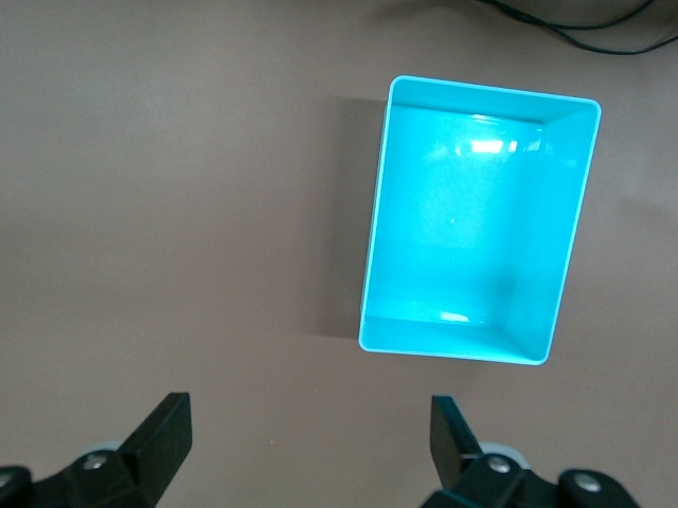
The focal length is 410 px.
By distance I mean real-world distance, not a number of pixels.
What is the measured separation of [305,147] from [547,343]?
1.306 feet

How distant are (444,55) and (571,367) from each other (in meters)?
0.497

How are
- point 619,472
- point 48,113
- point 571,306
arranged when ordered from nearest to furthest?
point 48,113, point 571,306, point 619,472

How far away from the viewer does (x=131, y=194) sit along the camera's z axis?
21.93 inches

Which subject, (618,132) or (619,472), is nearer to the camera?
(618,132)

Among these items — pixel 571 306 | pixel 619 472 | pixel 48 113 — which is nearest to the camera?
pixel 48 113

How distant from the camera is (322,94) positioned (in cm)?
54.2

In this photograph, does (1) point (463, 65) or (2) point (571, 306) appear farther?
(2) point (571, 306)

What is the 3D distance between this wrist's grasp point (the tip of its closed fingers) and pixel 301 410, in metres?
0.496

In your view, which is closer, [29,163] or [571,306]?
[29,163]

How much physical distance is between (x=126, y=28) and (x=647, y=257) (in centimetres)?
78.7

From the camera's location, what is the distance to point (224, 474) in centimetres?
64.1

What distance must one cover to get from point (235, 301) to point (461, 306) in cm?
32.8

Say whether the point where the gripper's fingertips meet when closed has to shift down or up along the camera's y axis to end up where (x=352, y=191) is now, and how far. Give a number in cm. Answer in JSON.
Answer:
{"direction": "up", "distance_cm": 14.9}

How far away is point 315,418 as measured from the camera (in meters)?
0.627

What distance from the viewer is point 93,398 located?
610 mm

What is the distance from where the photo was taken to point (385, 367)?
61.6 centimetres

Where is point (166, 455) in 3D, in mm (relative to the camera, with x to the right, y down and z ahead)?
(-55, 63, 129)

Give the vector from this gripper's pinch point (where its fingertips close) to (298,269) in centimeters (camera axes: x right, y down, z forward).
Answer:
(-5.1, -4.0, 42.0)

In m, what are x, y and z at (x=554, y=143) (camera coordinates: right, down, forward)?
(0.276, -0.146, 0.527)

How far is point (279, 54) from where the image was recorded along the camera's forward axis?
0.531 meters

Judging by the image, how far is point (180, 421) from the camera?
0.142 metres

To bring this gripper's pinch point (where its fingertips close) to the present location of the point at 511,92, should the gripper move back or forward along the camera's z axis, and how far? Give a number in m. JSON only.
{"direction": "forward", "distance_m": 0.283}

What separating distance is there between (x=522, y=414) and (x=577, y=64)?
516 millimetres

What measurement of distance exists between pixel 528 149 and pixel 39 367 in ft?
2.523

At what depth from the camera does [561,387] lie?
2.072 feet

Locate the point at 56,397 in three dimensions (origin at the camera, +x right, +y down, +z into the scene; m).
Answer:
(-0.427, 0.213, 0.608)
